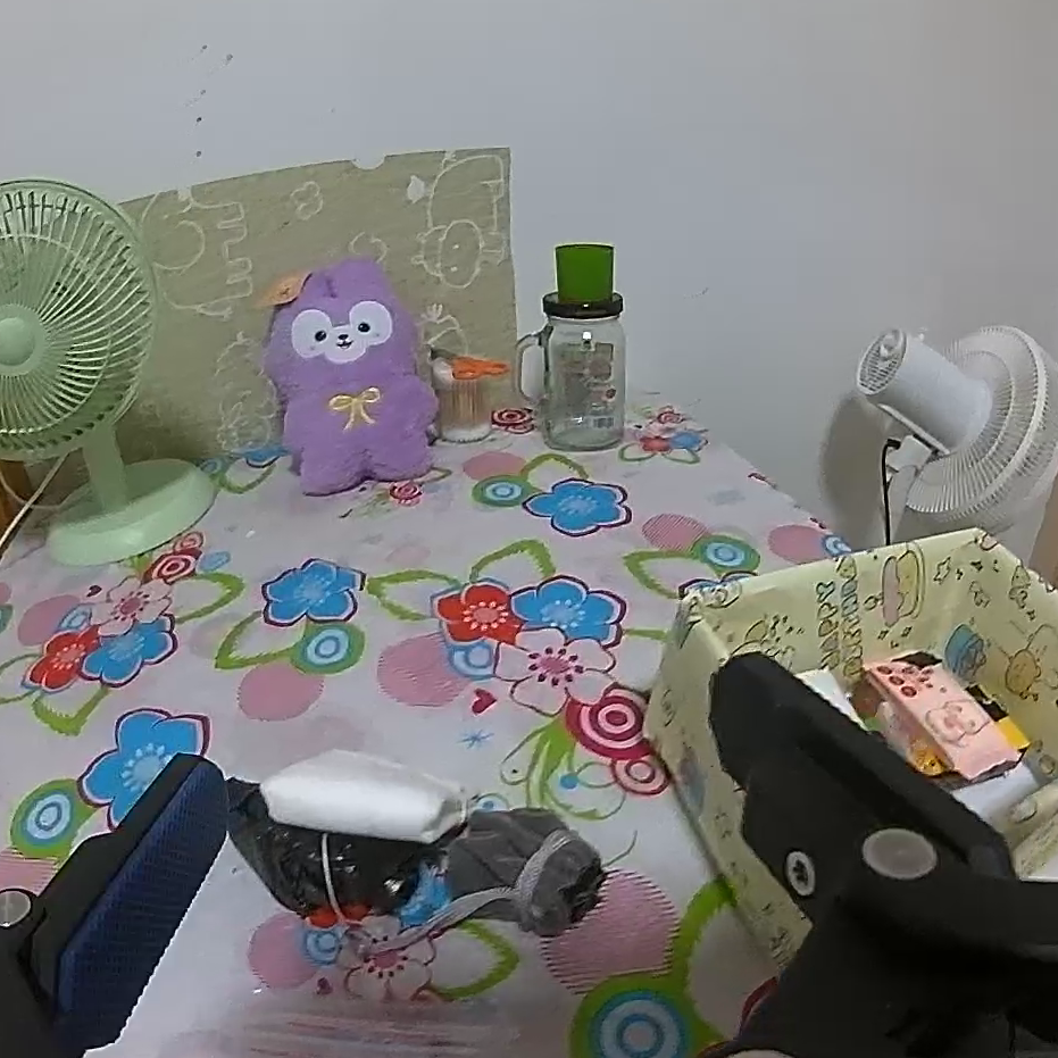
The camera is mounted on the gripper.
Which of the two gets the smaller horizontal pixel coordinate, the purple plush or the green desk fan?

The green desk fan.

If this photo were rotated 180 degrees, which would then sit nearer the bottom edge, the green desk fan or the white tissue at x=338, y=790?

The green desk fan.

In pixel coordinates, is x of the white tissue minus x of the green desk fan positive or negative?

Positive.

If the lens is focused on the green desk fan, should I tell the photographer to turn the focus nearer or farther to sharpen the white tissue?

Nearer.

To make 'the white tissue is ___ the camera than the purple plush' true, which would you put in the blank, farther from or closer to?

Closer to.

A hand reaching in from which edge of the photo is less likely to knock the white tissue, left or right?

Right.

